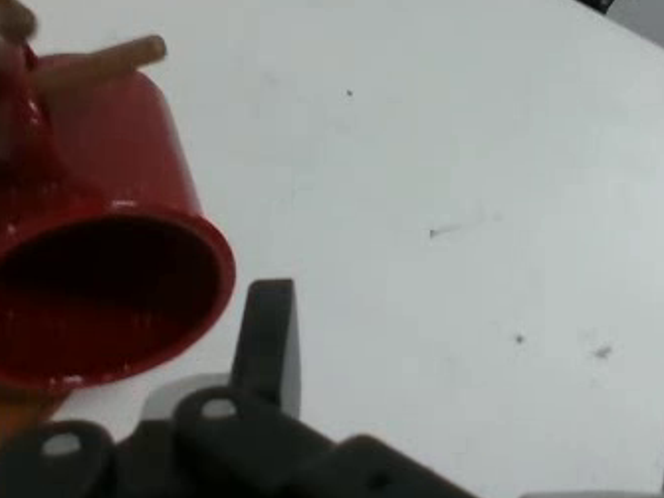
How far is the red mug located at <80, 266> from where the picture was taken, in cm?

47.9 cm from the camera.

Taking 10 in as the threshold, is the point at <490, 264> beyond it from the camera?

Yes

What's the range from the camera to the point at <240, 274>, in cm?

Close to 55.5 cm.

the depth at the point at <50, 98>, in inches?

16.3 in.

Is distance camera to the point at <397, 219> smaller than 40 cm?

No

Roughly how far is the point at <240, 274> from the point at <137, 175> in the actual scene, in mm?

It comes to 161 mm.

